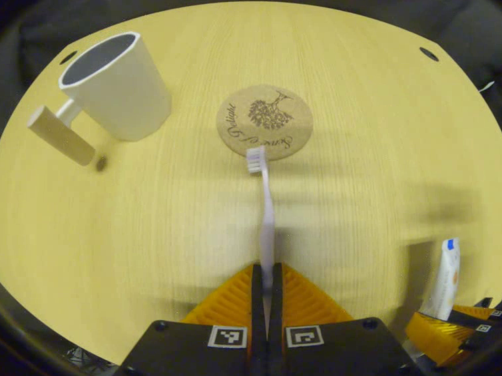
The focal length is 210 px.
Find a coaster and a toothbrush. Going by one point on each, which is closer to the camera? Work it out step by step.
Coaster: at (250, 120), depth ≈ 19.5 cm
Toothbrush: at (255, 154), depth ≈ 17.0 cm
Compare the depths: 17.0 < 19.5
Closer to the camera: toothbrush
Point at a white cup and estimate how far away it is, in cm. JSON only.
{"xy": [110, 81], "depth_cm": 10.6}
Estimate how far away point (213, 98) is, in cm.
20.8
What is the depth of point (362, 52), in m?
0.254
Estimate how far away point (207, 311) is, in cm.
8.5
